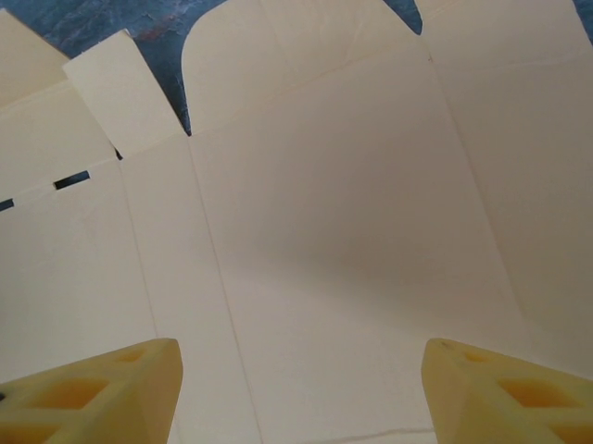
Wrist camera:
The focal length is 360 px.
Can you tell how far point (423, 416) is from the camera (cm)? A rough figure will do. Depth: 12 cm.
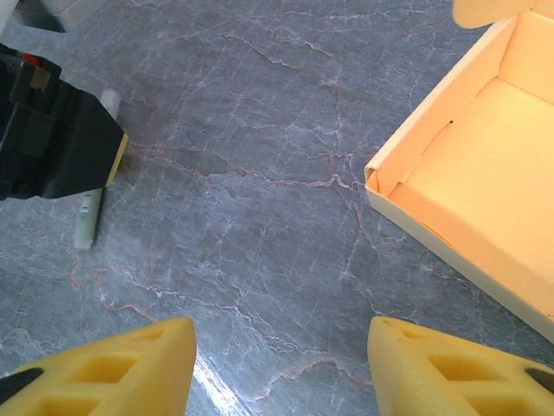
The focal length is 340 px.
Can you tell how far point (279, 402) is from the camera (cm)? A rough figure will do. Depth: 16 cm.
